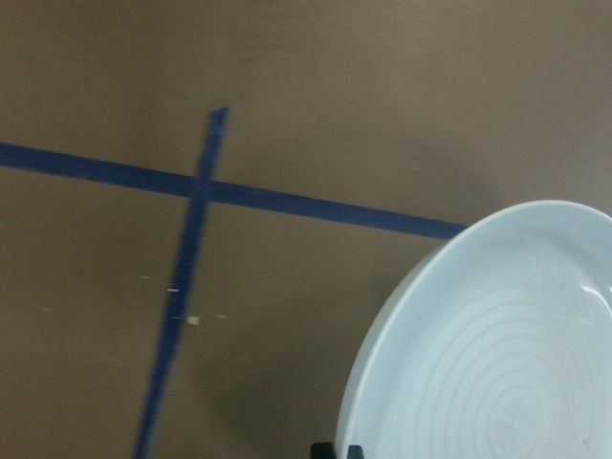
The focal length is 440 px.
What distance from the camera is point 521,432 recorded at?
0.646ft

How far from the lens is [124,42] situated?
19.0cm

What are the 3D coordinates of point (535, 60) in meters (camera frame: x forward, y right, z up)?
(0.242, 0.125, 0.094)

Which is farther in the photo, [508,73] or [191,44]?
[508,73]

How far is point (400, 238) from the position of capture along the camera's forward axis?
0.723ft

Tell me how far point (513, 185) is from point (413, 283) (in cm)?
11.1

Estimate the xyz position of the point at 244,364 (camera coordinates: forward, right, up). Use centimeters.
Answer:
(19.9, -2.8, -5.9)

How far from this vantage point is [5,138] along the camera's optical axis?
0.583 feet

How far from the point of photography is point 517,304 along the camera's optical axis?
19.5 cm

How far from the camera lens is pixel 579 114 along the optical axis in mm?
250

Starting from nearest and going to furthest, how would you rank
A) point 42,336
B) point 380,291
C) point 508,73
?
point 42,336, point 380,291, point 508,73

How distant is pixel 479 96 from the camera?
0.764ft

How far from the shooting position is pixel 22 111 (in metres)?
0.179

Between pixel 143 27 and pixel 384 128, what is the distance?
118 millimetres

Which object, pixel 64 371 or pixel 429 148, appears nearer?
pixel 64 371

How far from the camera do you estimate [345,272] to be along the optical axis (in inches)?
8.34

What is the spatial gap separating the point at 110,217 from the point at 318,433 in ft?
0.443

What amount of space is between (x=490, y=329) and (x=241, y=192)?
124 mm

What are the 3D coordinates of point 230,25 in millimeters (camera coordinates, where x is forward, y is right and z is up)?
(201, -34, 94)

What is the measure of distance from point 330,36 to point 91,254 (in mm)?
147

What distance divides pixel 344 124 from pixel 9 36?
0.476 feet

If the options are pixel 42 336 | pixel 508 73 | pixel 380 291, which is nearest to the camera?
pixel 42 336
